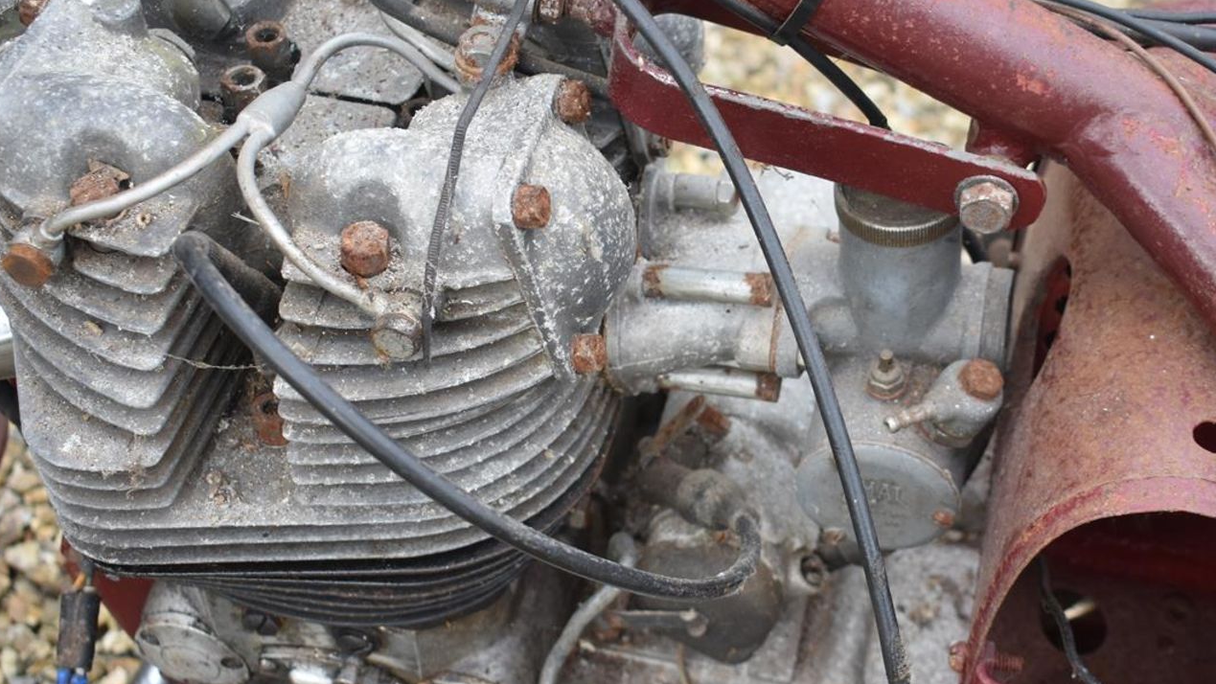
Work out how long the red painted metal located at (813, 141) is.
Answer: roughly 16.4 centimeters
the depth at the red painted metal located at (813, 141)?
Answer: roughly 76.6 centimeters
